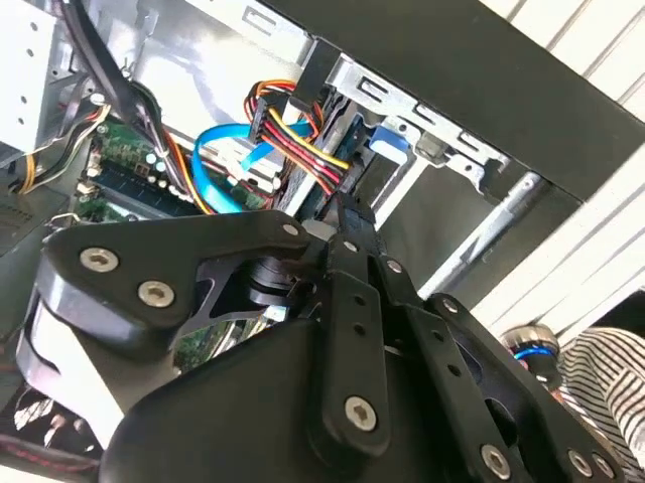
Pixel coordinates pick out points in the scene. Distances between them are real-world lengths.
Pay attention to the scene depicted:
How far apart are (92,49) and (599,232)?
0.430 m

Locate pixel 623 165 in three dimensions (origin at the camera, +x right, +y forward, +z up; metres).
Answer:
(0.122, 0.159, 0.029)

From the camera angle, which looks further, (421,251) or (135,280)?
(421,251)

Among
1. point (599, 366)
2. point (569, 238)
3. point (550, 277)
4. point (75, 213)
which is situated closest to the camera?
point (75, 213)

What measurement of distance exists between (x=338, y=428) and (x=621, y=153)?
0.162m

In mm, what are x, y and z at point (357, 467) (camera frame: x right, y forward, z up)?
(6, 62, -36)

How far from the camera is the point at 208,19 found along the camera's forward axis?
288 mm

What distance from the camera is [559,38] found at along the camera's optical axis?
0.293m

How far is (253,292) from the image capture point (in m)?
0.110

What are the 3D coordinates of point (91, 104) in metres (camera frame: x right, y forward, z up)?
(-0.165, 0.283, 0.096)

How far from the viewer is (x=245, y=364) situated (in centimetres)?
7.3

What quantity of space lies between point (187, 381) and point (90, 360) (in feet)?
0.056

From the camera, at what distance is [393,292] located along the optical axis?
4.64 inches

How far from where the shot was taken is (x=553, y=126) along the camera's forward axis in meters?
0.151

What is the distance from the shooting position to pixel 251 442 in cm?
6.1

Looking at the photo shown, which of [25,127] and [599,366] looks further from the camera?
[599,366]

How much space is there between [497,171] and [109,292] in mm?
155

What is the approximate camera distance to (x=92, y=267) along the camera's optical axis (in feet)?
0.235

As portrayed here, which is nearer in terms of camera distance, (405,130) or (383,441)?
(383,441)

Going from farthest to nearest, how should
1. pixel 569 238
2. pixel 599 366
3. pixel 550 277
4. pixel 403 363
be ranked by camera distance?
pixel 599 366 → pixel 550 277 → pixel 569 238 → pixel 403 363

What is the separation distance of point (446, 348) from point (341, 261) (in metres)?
0.039

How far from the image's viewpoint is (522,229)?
6.95 inches

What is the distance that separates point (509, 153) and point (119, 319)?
0.149m
